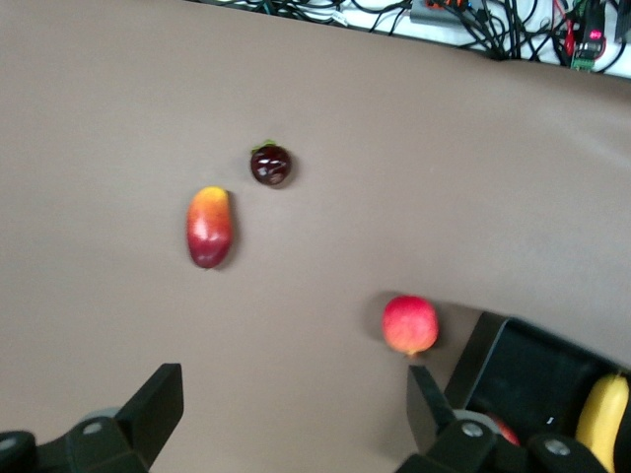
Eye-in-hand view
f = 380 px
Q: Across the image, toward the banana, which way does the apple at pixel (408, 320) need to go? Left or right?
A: right
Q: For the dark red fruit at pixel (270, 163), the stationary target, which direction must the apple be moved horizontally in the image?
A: left
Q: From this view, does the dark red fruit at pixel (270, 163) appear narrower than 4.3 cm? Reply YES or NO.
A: NO
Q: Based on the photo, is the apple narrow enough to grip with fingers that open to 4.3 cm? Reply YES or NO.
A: NO
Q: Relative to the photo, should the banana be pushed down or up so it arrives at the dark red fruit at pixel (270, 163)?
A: up
